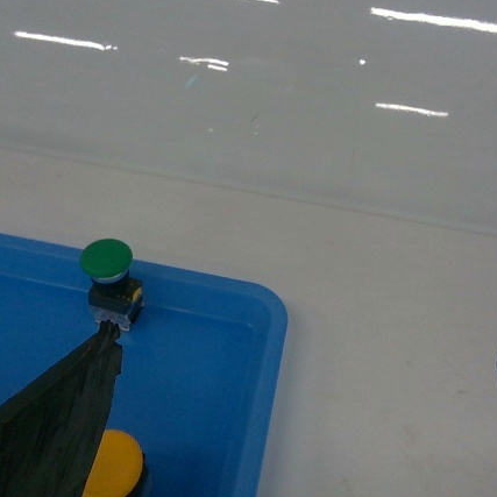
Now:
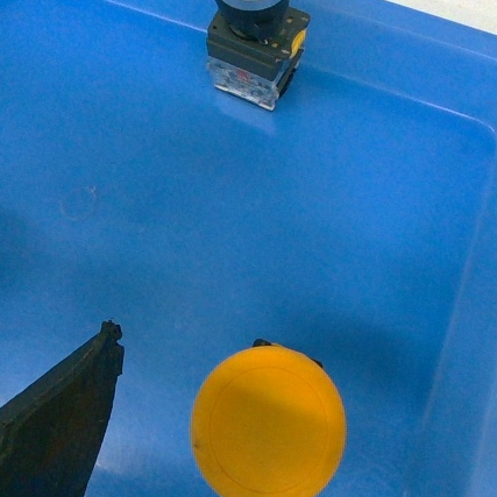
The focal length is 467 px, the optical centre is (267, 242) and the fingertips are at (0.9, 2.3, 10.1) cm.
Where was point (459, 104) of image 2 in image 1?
[230, 316]
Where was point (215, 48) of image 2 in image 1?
[93, 301]
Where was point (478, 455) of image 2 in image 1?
out of view
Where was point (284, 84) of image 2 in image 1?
[134, 316]
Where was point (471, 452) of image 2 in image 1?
out of view
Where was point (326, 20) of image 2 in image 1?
[155, 281]
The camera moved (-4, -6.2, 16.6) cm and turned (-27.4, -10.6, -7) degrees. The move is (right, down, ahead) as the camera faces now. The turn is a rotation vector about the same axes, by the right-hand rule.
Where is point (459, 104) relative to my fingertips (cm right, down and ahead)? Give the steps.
In image 1: (230, 316)
Lens distortion: small
Corrected for the turn = (230, 316) rotated by (27.4, 10.6, 7) degrees = (324, 87)
Disparity in x = 324 - 459 = -135 px
Pixels from centre = 324 - 267 = 57 px
Depth = (focal length × move right - pixels from centre × move ahead) / disparity = (467 × (-4) - 57 × 16.6) / (-135) = (-1868 - 946.2) / (-135) = -2814.2 / (-135) = 20.8 cm
Right of the camera = (x - centre x) × depth / focal length = (459 - 267) × 20.8 / 467 = 8.6 cm
Down from the camera = (y - centre y) × depth / focal length = (104 - 242) × 20.8 / 467 = -6.1 cm
From the fingertips = (right, down, depth) - fingertips = (8.6, -6.1, 20.8) - (0.9, 2.3, 10.1) = (7.7, -8.4, 10.7) cm
If I closed now, would that point be between the fingertips? no
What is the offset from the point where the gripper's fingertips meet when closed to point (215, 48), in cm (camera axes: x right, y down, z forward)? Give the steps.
In image 1: (93, 301)
Lens distortion: small
Corrected for the turn = (93, 301) rotated by (27.4, 10.6, 7) degrees = (187, 56)
Disparity in x = 187 - 215 = -28 px
Pixels from centre = 187 - 267 = -80 px
Depth = (focal length × move right - pixels from centre × move ahead) / disparity = (467 × (-4) - (-80) × 16.6) / (-28) = (-1868 - (-1328)) / (-28) = -540 / (-28) = 19.3 cm
Right of the camera = (x - centre x) × depth / focal length = (215 - 267) × 19.3 / 467 = -2.1 cm
Down from the camera = (y - centre y) × depth / focal length = (48 - 242) × 19.3 / 467 = -8.0 cm
From the fingertips = (right, down, depth) - fingertips = (-2.1, -8.0, 19.3) - (0.9, 2.3, 10.1) = (-3.0, -10.3, 9.2) cm
If I closed now, would that point be between the fingertips? no
